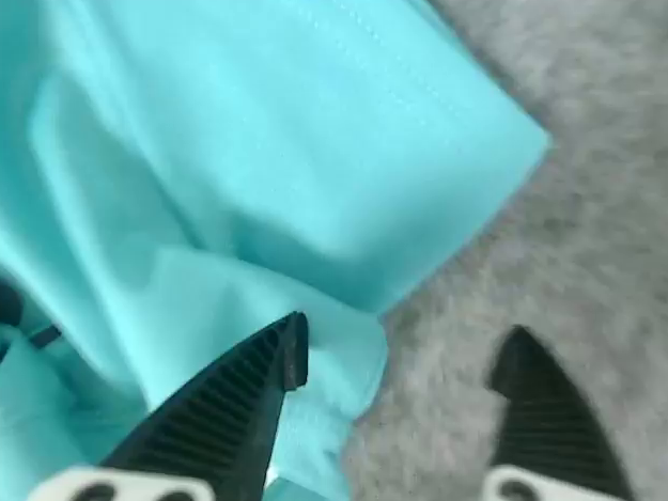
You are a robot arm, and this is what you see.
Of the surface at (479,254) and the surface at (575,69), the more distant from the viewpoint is the surface at (479,254).
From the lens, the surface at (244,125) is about 5 inches away.
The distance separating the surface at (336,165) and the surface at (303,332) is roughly 2 inches.
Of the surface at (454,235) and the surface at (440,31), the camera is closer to the surface at (440,31).
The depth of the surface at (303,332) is 5 inches.
